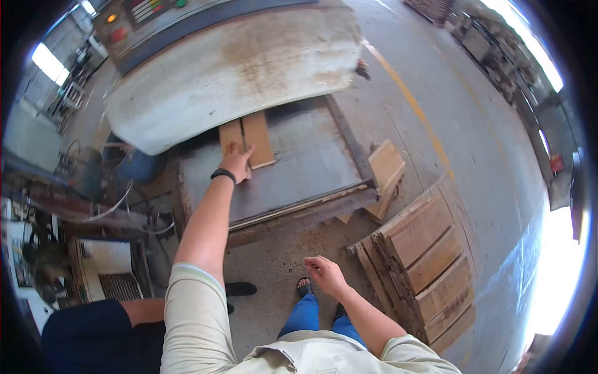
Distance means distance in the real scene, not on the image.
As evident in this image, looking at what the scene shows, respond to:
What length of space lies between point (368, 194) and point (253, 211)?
0.372 meters

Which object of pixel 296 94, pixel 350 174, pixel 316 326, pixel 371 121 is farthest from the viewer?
pixel 371 121

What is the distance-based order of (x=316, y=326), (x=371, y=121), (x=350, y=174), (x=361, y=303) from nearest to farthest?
(x=361, y=303), (x=350, y=174), (x=316, y=326), (x=371, y=121)

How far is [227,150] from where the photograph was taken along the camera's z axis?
58.2 cm

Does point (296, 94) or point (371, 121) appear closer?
point (296, 94)

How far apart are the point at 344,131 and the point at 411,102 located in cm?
162.7

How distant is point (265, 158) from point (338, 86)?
13.77 inches

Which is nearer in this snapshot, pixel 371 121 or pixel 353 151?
pixel 353 151

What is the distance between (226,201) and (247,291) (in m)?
1.154

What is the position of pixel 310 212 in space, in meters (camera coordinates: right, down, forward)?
(0.052, 0.047, 0.584)

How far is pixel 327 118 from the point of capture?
0.640 m

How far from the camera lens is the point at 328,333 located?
556 mm

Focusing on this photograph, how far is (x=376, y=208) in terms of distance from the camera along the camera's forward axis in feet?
4.153

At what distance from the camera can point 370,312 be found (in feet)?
1.325

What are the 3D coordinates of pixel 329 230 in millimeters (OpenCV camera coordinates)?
(263, 243, 1387)

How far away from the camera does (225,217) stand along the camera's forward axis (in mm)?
395

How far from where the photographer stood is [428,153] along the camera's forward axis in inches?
58.68

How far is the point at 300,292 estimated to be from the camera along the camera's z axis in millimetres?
1287

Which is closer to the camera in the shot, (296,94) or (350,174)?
(296,94)

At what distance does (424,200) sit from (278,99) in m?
1.108

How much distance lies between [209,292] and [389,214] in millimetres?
1447

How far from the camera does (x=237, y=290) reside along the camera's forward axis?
1.307 metres

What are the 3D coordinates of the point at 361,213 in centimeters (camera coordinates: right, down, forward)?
(48.9, 11.7, 132.6)
